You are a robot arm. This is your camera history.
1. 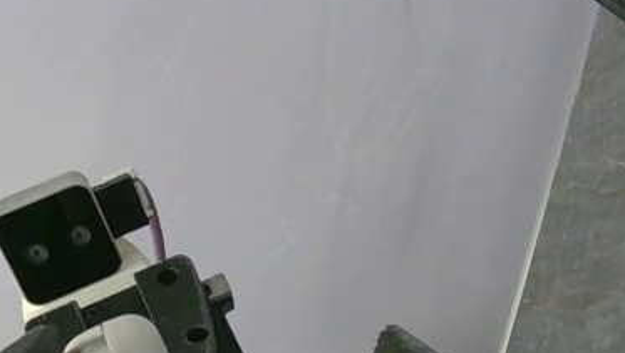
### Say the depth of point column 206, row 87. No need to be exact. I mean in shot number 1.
The camera is 681 mm from point column 206, row 87.

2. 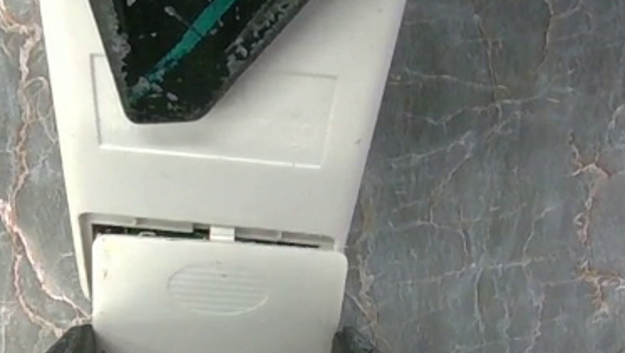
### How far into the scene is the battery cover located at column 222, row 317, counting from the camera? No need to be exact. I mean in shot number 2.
About 137 mm from the camera.

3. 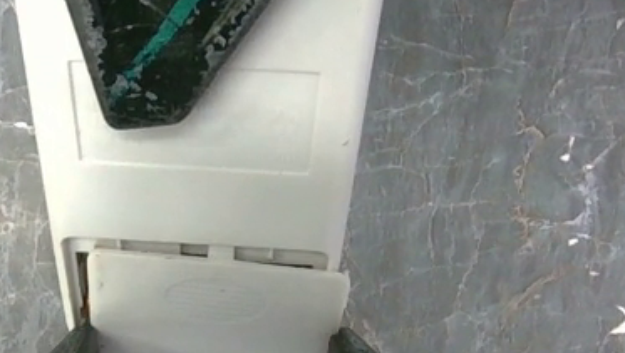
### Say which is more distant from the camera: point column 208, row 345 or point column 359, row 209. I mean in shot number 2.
I'd go with point column 359, row 209.

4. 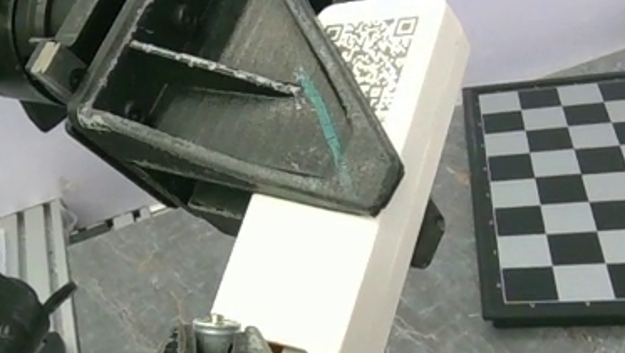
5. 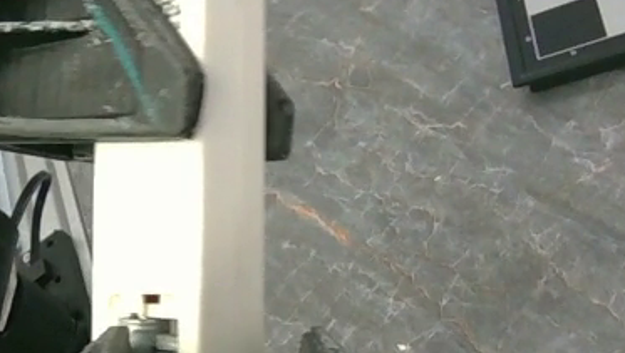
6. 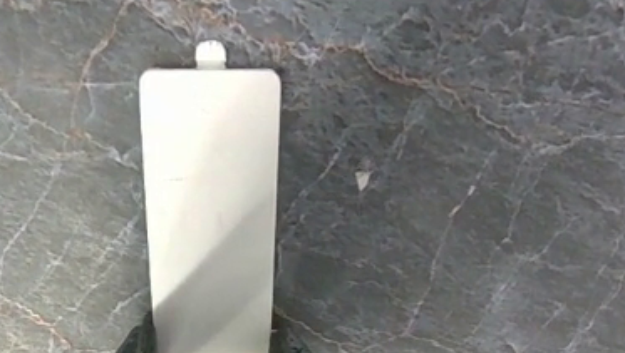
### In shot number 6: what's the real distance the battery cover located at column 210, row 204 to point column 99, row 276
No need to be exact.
Looks like 28 mm.

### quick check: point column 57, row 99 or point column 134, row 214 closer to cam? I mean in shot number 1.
That's point column 134, row 214.

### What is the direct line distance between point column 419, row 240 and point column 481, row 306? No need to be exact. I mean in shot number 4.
My estimate is 405 mm.

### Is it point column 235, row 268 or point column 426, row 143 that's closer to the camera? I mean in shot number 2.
point column 235, row 268

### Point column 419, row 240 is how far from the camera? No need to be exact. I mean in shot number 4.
166 mm, roughly.

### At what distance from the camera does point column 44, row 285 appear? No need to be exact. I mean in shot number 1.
271 mm from the camera.

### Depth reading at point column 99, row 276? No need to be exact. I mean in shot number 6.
Somewhere near 139 mm.

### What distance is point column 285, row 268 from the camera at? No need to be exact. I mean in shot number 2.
Depth: 136 mm.

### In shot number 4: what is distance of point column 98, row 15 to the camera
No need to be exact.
Somewhere near 193 mm.

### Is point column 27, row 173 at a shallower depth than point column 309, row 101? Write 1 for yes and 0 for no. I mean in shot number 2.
0

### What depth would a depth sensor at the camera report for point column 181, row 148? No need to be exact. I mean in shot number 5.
141 mm from the camera.

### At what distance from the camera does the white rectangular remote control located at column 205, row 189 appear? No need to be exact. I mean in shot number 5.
Roughly 137 mm.

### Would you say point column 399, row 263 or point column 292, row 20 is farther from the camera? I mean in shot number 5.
Looks like point column 292, row 20.

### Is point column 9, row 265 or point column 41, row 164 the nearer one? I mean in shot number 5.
It's point column 9, row 265.

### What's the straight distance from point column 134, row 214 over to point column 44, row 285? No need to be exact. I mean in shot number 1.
Straight line: 46 mm.

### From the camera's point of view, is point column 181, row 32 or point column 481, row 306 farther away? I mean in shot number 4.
Point column 481, row 306.

